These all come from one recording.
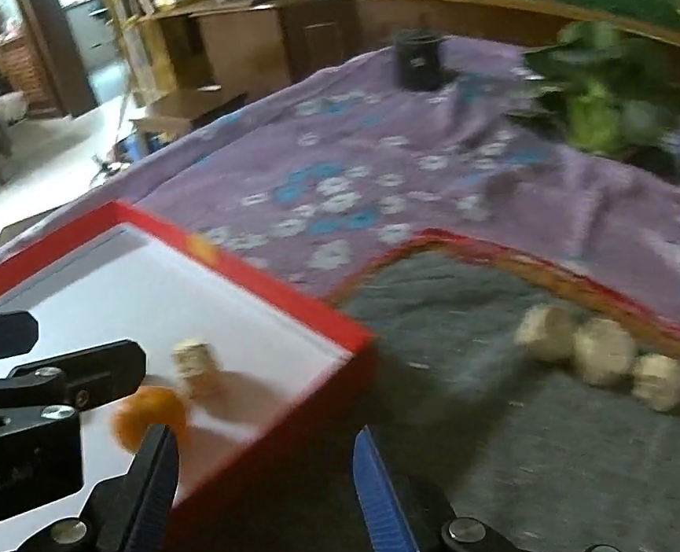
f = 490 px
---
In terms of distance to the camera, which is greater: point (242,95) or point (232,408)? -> Point (242,95)
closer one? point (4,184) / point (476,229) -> Point (476,229)
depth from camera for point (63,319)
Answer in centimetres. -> 27.8cm
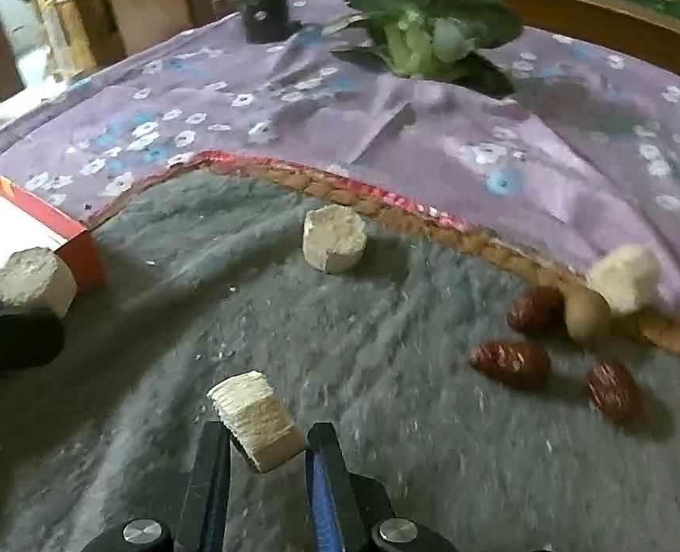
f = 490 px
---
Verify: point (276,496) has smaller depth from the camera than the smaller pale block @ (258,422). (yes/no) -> No
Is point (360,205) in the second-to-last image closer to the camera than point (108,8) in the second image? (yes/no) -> Yes
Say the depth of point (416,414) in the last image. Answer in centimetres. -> 17.2cm
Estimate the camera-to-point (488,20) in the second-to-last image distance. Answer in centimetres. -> 117.0cm
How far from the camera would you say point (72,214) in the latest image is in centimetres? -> 28.9cm
